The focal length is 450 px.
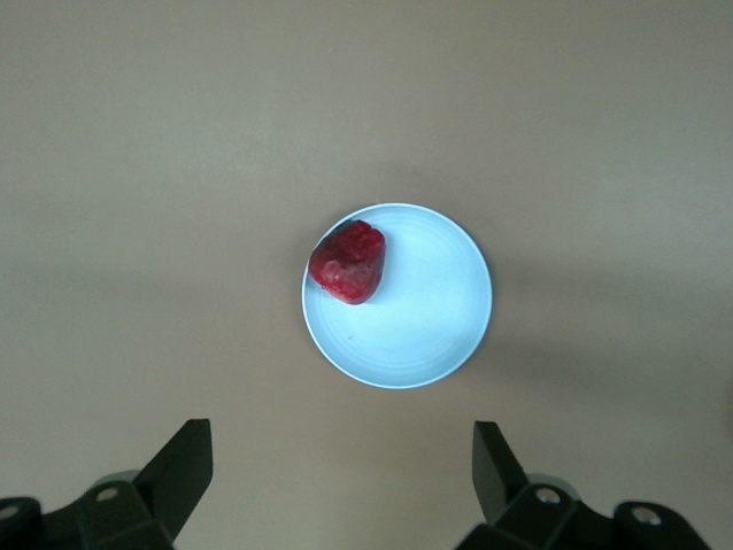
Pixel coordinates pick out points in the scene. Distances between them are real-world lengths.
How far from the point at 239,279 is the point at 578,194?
1.245 feet

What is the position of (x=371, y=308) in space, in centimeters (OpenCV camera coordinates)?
(0.6, 3.7, 49.3)

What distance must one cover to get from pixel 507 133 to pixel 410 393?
30.2 centimetres

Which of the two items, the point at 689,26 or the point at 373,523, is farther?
the point at 373,523

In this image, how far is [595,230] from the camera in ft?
1.521

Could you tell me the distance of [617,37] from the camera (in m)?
0.436

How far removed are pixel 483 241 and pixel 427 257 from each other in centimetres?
6.1

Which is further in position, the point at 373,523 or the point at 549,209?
the point at 373,523

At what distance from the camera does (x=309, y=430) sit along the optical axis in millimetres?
529

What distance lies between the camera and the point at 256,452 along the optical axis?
1.774 feet

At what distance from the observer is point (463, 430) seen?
0.510 meters

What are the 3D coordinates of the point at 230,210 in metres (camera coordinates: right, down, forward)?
(-0.152, -0.072, 0.499)

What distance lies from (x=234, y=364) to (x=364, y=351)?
157 mm

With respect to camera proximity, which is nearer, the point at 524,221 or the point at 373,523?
the point at 524,221

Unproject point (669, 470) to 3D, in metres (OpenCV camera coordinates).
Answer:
(0.342, 0.221, 0.493)

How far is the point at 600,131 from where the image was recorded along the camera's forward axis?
449 mm

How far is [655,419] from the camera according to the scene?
486 millimetres

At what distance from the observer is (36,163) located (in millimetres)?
513

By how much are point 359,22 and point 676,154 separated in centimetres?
35.0

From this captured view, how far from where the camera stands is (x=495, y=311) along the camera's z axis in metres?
0.486

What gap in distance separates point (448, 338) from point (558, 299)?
0.414 feet
